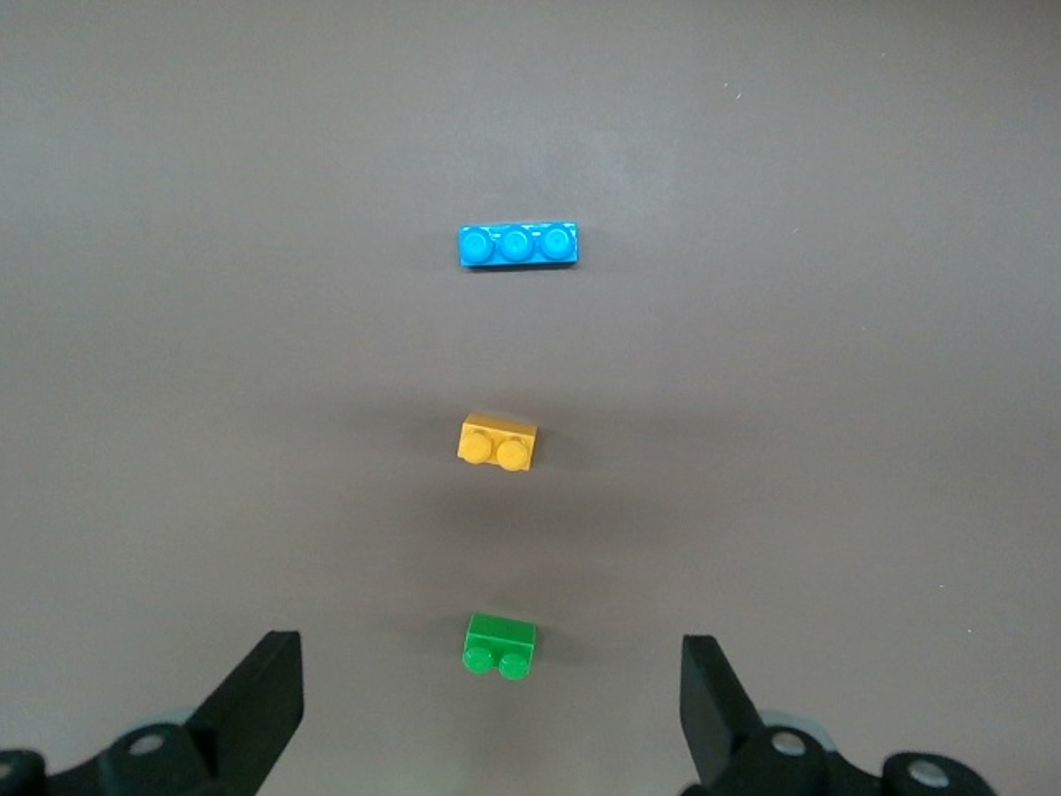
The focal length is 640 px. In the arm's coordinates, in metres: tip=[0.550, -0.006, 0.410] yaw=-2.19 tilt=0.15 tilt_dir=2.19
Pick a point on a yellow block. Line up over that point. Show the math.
Yellow block: at (499, 441)
Where the gripper would land: (545, 370)
Error right in the picture ≈ -0.039 m
Error up in the picture ≈ -0.054 m
Picture right, in the arm's axes = (cos(yaw), sin(yaw)) = (cos(-2.19), sin(-2.19)) = (-0.580, -0.814)
Picture up, in the arm's axes = (-sin(yaw), cos(yaw)) = (0.814, -0.580)
Move = error right · picture right + error up · picture up = -0.039 · (-0.580, -0.814) + (-0.054) · (0.814, -0.580) = (-0.021, 0.063) m
New position = tip + move = (0.550, -0.006) + (-0.021, 0.063) = (0.529, 0.057) m
Length of the move = √((-0.021)² + 0.063²) = 0.066 m
Lined up already (within 0.02 m)? 0.066 ≥ 0.02, so no
